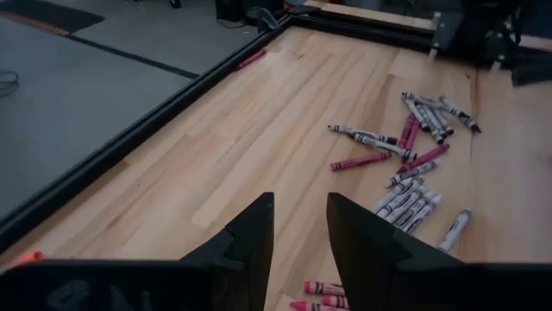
Would the pink crayon at pixel [315, 288] need a longer hook than the pink-red crayon at pixel [378, 156] to pull it in to the camera?
no
Rotating the picture 90 degrees counterclockwise, which would sit farther left, the pink-red crayon at pixel [378, 156] or the pink crayon at pixel [315, 288]?
the pink-red crayon
Suppose we store range-from-camera for the pink-red crayon at pixel [378, 156] and the pink crayon at pixel [315, 288]. Which gets the maximum of the two ranges, the pink-red crayon at pixel [378, 156] or the pink crayon at pixel [315, 288]?
the pink-red crayon
